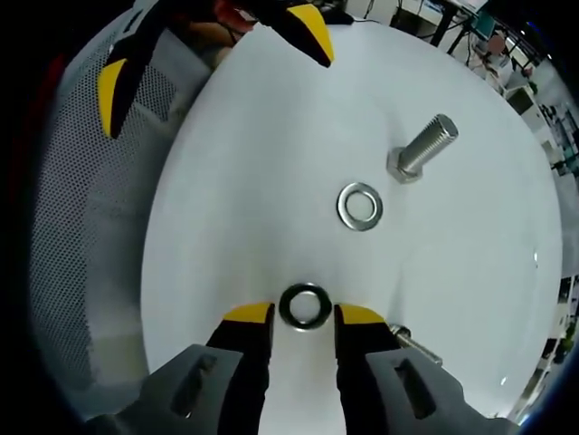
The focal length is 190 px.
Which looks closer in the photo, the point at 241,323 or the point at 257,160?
the point at 241,323

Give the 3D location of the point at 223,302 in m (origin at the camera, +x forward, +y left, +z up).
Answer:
(0.123, 0.053, -0.059)

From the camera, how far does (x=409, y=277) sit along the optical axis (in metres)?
0.125

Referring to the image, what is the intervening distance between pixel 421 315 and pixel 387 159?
13.4 cm

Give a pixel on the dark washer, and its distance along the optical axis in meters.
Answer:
(305, 307), 0.122 meters

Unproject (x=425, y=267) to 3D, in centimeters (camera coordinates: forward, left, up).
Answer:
(12.6, -10.5, -3.7)

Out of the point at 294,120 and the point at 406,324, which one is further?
the point at 294,120

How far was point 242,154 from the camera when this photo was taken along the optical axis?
144mm

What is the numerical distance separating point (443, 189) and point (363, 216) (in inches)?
3.63

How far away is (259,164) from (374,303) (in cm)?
13.5

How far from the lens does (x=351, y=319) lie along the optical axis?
0.260 ft

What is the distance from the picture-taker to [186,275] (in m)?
0.127

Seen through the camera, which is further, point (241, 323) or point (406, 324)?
point (406, 324)

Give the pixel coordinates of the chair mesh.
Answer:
[82, 181]

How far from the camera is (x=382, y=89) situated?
0.160 metres

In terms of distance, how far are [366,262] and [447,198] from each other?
0.341 ft

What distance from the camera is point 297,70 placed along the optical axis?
164mm

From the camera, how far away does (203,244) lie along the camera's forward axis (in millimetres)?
131

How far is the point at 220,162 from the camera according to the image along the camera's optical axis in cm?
14.3
